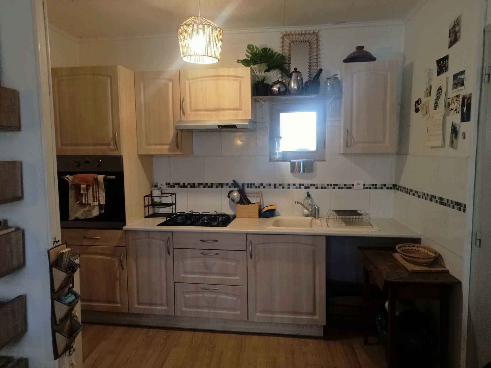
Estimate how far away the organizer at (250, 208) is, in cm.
357.7
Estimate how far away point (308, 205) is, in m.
3.466
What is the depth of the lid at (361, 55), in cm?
321.7
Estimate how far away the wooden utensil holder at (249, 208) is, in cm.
357.7
